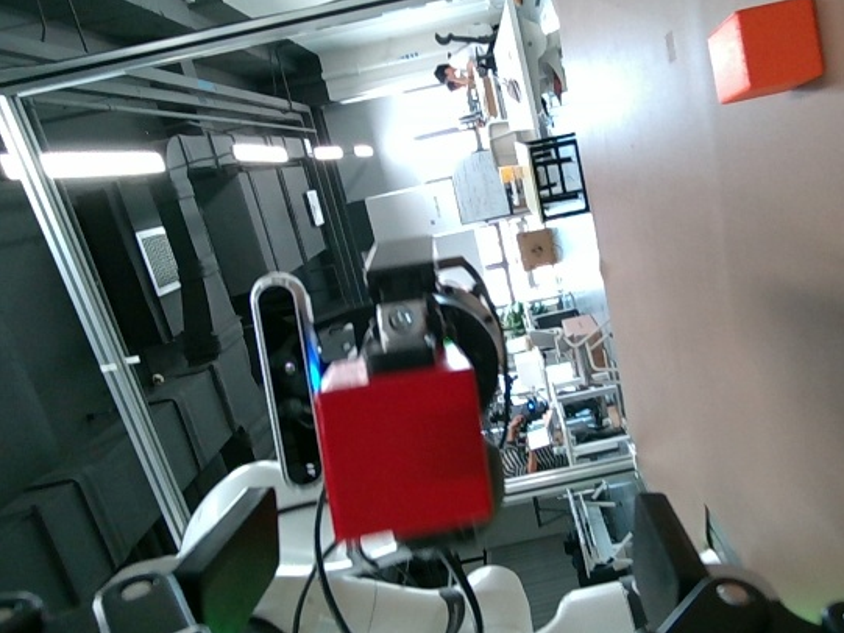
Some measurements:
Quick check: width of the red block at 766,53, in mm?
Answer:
66mm.
